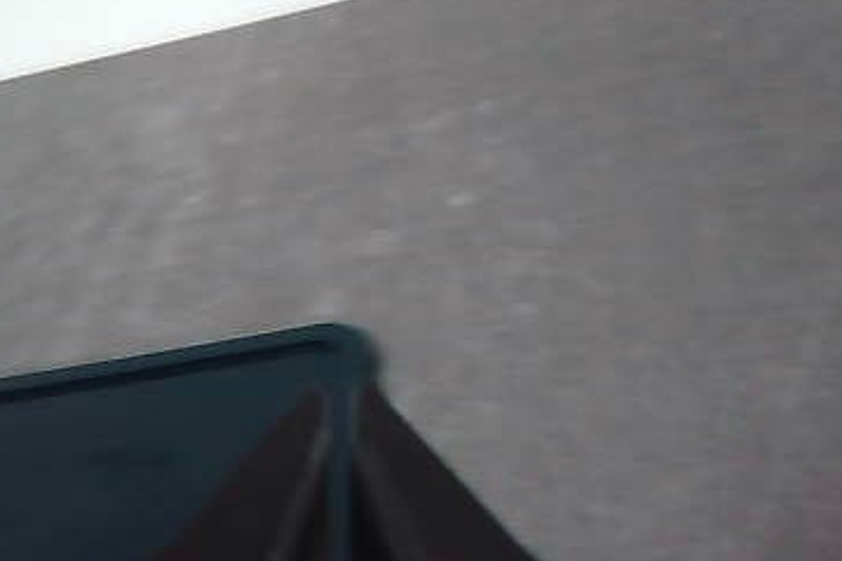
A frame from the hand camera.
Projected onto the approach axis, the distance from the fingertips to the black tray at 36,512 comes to two hundred thirty-one millimetres.
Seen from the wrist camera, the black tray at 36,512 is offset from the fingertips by one hundred fifteen millimetres left.
